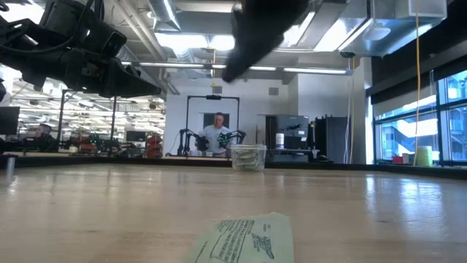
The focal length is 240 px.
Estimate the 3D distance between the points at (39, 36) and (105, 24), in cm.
12.2
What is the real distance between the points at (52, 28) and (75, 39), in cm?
3.4
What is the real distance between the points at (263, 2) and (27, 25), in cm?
38.7
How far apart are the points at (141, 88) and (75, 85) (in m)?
0.094
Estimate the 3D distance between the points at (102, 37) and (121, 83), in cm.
7.6
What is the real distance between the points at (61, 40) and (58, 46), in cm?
1.5
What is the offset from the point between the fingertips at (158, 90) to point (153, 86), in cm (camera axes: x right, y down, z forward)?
-0.4, -0.4, -1.3
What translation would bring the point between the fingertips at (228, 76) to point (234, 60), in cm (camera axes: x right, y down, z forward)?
0.6, -1.0, -1.6
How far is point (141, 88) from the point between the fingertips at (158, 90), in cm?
2.9
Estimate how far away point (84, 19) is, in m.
0.408
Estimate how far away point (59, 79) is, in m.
0.393
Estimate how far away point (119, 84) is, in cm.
38.3
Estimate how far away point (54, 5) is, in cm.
39.3
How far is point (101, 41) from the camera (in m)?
0.375
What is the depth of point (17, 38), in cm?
36.6
